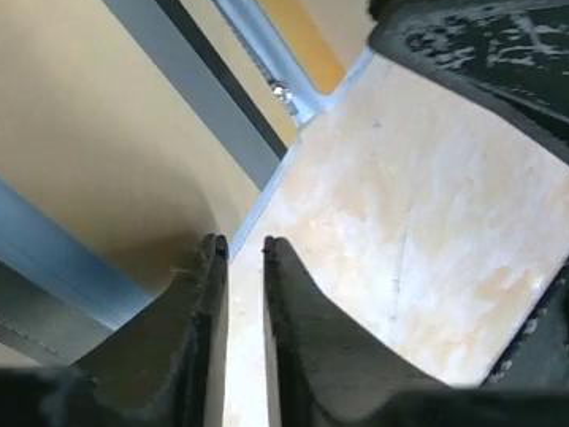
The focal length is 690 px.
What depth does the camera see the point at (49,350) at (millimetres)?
About 139 millimeters
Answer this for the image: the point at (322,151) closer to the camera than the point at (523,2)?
No
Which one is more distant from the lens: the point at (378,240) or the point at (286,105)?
The point at (378,240)
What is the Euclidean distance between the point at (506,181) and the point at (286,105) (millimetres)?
About 148 millimeters
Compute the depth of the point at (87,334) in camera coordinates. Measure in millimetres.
About 143 millimeters
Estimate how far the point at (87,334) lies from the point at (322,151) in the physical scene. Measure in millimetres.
About 83 millimeters
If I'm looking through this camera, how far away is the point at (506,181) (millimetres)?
About 279 millimeters
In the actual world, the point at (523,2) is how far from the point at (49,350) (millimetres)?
About 109 millimeters
